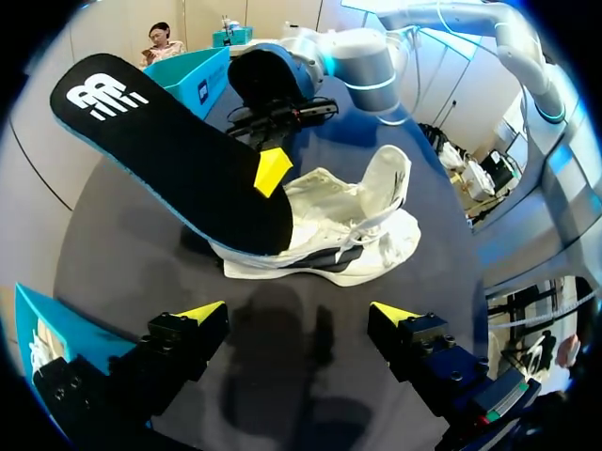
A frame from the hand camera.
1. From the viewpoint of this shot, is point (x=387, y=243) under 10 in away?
Yes
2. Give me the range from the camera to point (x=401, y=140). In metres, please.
About 0.450 m from the camera.
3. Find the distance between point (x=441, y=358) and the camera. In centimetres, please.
4.6 cm from the camera.
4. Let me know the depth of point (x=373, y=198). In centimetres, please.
Point (x=373, y=198) sits about 18.7 cm away.
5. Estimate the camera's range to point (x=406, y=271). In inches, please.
11.1 in.
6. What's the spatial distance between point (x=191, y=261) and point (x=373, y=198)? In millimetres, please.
Somewhere around 247 mm.
